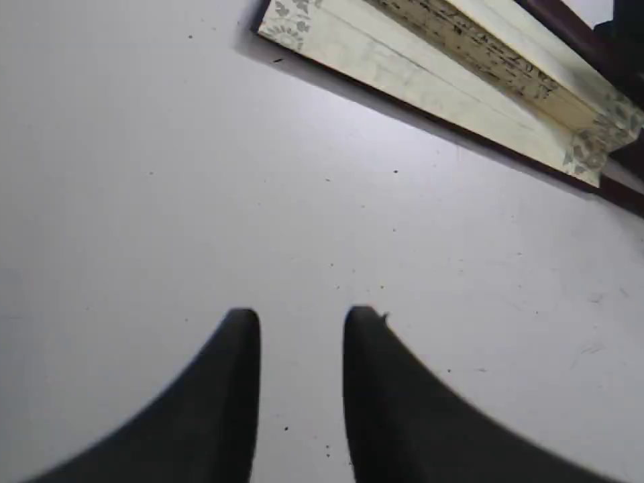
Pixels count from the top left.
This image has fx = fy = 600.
(1) Does pixel (39, 245) appear closer to the camera than pixel (367, 439) in this picture? (yes/no)
Solution: No.
(2) How long would a straight line from pixel (521, 363) to the fan at (443, 60) be?
Solution: Best guess: 15.7 cm.
(3) From pixel (296, 235), how far is pixel (39, 245)?
Solution: About 10.9 cm, straight-line.
(4) Based on this photo, what's the distance between pixel (305, 302) and pixel (367, 439)?
Solution: ~17.5 cm
(5) Is the fan at (443, 60) nearer than 20 cm to the camera or not? (yes/no)
Solution: No.
(6) camera to pixel (296, 235) distance pls
Solution: Close to 27.7 cm.
